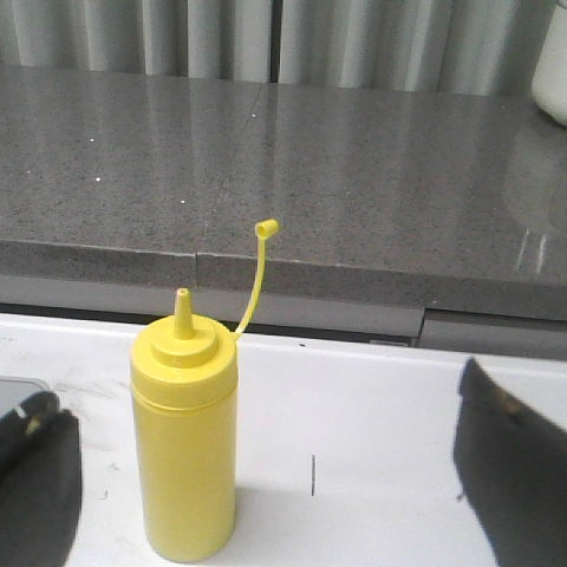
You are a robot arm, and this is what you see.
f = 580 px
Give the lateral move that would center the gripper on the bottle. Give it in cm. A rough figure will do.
4 centimetres to the left
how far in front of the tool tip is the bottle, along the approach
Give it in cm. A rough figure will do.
17 centimetres
